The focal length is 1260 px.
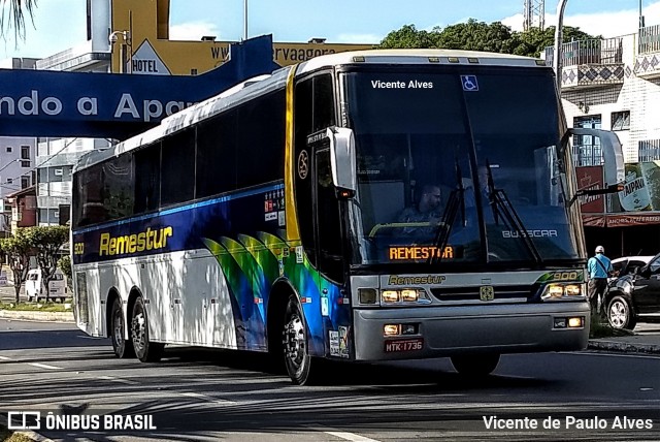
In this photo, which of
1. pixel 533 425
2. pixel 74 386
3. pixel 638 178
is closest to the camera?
pixel 533 425

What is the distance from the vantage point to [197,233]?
16.9 metres

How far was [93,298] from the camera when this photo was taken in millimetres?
22453

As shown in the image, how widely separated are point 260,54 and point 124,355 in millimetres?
6909

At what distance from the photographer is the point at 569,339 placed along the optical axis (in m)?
12.8

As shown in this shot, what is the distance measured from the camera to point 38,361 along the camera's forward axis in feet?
66.4

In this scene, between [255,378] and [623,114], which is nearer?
[255,378]

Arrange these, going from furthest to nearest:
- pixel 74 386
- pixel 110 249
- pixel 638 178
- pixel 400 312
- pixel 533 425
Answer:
pixel 638 178 → pixel 110 249 → pixel 74 386 → pixel 400 312 → pixel 533 425

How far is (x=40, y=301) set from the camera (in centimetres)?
6069

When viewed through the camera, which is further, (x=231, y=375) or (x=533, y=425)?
(x=231, y=375)

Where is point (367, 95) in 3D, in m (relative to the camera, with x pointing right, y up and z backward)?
(0.38, 1.26, -12.67)

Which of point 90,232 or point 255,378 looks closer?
point 255,378

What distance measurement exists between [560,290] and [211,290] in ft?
17.6

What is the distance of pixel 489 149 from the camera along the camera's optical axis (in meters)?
12.8

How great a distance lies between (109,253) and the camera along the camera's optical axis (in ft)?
69.7

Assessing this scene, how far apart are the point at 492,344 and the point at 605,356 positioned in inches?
235

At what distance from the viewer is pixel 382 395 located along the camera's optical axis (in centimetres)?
1312

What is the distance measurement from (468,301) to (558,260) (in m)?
1.06

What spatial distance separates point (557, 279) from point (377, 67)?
2.81m

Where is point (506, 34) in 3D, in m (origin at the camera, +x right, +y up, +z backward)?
(9.12, 9.60, -65.25)

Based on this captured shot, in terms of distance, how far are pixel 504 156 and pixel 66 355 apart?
11.4 metres

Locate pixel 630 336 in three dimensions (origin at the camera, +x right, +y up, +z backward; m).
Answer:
(5.32, -2.04, -22.39)

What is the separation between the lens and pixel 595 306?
2480 centimetres
